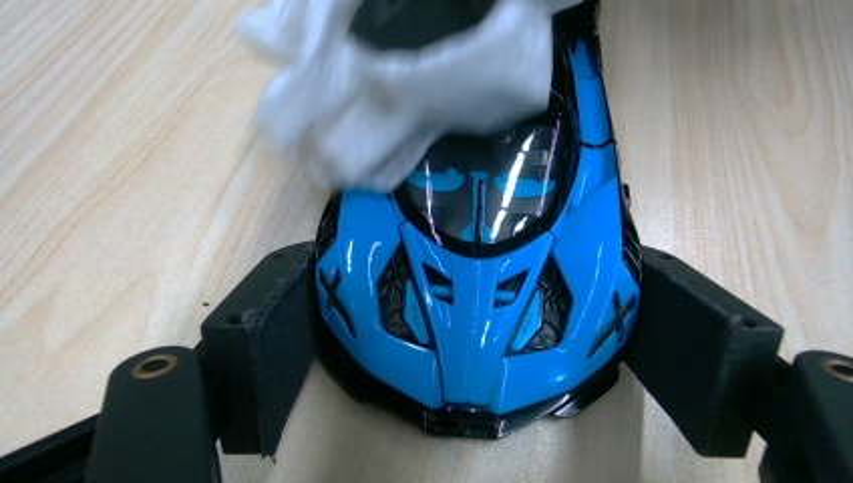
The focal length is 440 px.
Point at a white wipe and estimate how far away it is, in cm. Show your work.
Pixel: (359, 103)
Edge pixels: (264, 95), (548, 95)
Apparent size = 548 − 264 = 284 px
Actual size ≈ 4.8 cm
Depth = focal length × actual size / apparent size = 440 × 4.8 / 284 = 7.4 cm
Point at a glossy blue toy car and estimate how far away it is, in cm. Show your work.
Pixel: (477, 264)
Edge pixels: (316, 268), (625, 206)
Apparent size = √((625 − 316)² + (268 − 206)²) = 315 px
Actual size ≈ 6.0 cm
Depth = focal length × actual size / apparent size = 440 × 6.0 / 315 = 8.4 cm
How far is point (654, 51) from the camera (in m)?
0.15
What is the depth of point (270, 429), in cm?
6.5
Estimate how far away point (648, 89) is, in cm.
14.4
